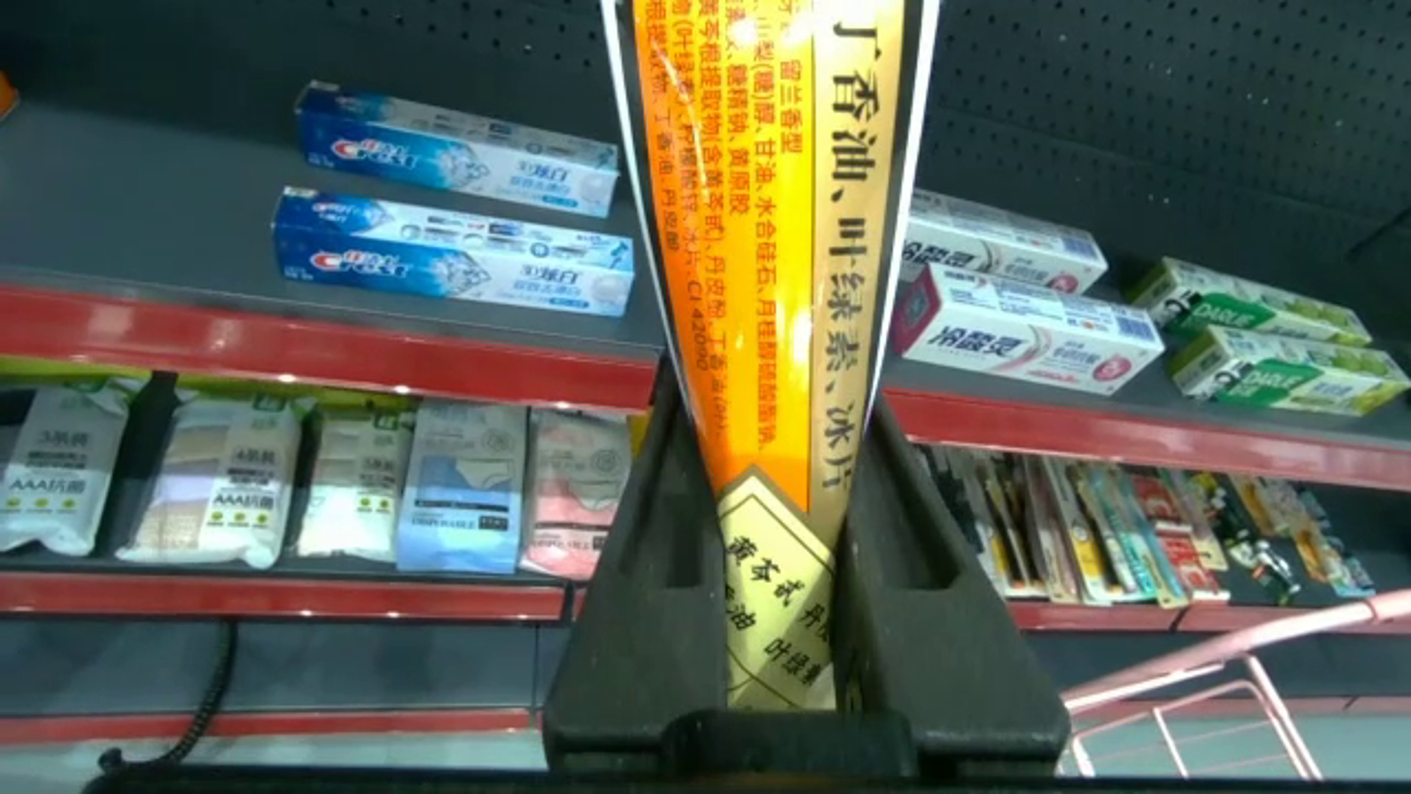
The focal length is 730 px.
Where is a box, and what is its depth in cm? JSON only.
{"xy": [369, 133], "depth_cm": 45.8}
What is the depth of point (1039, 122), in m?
0.703
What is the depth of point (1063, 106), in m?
0.693
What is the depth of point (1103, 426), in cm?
56.6
